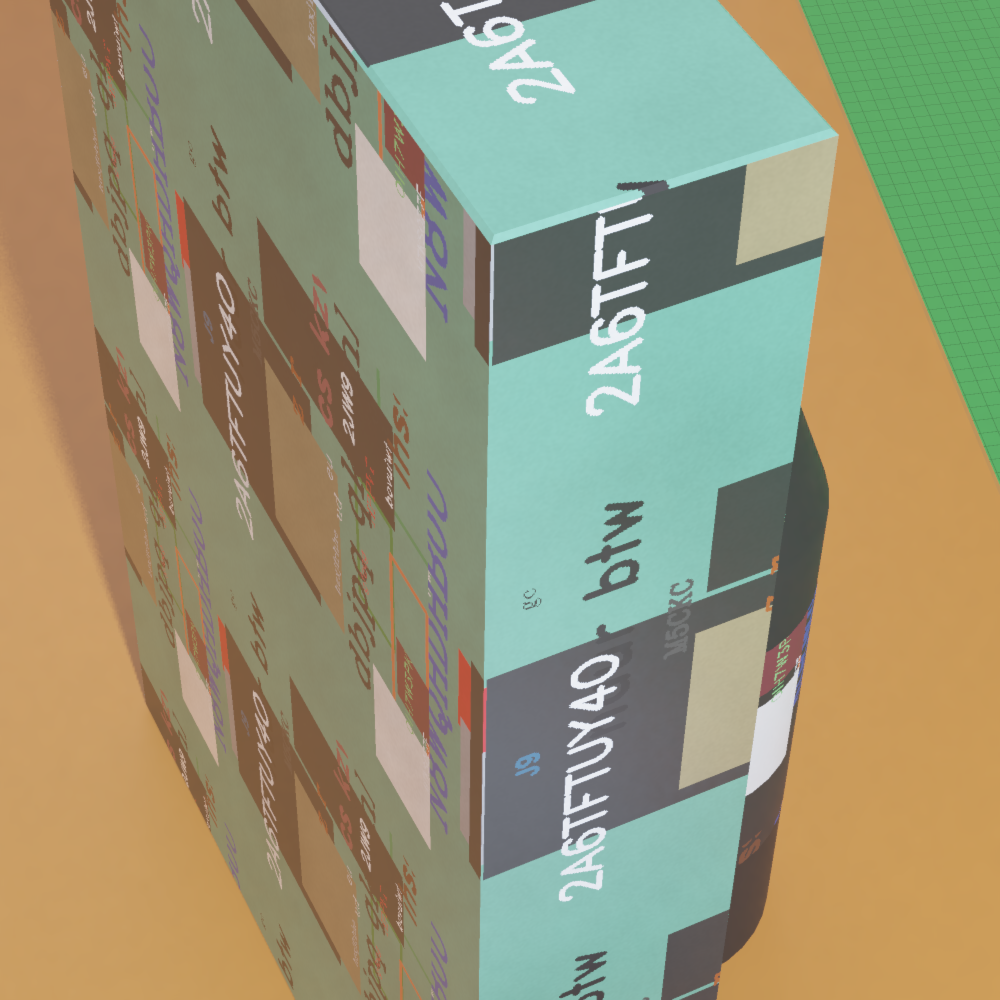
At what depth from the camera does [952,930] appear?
2.025 feet

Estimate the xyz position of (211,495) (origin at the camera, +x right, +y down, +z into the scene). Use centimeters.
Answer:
(-5.6, -0.1, 50.9)

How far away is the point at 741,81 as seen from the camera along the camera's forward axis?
33.9 centimetres

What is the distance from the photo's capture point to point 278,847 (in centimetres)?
56.1

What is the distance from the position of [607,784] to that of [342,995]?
0.15m

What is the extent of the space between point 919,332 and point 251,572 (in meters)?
0.32

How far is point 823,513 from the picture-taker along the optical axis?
1.699 feet

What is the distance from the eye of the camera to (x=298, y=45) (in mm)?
363

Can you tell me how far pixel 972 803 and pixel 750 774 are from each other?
0.356ft

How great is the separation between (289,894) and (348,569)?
6.17 inches

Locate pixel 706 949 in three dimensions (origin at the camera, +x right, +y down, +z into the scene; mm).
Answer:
(37, 81, 468)

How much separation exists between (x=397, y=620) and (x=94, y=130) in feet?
0.46

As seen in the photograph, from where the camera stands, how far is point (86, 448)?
72.0 centimetres

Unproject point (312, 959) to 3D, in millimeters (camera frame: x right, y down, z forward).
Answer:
(-41, 100, 566)

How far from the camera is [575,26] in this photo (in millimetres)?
346

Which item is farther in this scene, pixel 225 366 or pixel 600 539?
pixel 225 366

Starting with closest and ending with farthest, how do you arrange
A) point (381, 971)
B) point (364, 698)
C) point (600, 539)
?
1. point (600, 539)
2. point (364, 698)
3. point (381, 971)

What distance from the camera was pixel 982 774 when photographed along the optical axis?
0.65 meters

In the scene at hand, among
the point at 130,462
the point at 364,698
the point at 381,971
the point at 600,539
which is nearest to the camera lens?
the point at 600,539

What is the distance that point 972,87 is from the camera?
217.0cm

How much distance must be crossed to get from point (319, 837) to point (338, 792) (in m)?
0.03

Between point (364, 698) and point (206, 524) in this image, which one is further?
point (206, 524)
